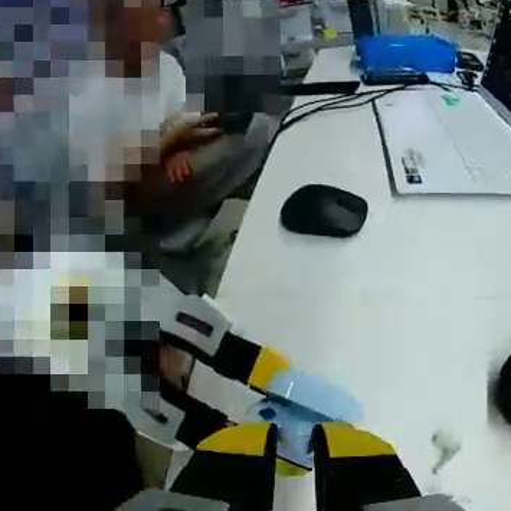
max dimension of the black mouse at x=317, y=209 (inches) = 3.7
the black mouse at x=317, y=209 depth from viewpoint (inches) = 12.6
